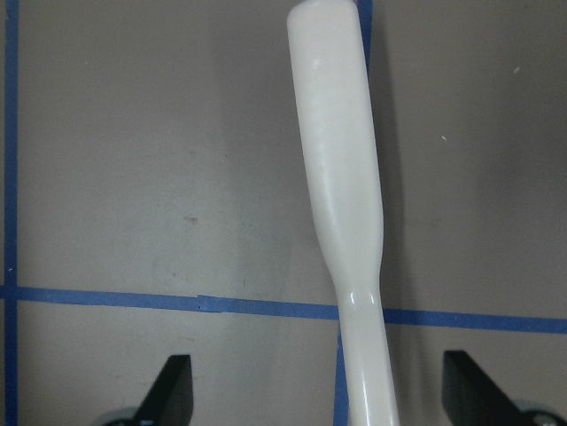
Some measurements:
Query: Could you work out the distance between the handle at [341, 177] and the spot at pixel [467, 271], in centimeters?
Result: Straight line: 12.1 cm.
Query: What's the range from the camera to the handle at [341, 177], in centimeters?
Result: Close to 21.1 cm.
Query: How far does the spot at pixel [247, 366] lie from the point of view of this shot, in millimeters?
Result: I'd say 284 mm.
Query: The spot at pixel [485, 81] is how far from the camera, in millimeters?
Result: I'd say 260 mm.
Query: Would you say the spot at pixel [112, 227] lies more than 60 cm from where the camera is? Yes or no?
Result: No
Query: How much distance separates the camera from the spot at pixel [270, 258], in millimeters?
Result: Somewhere near 278 mm.
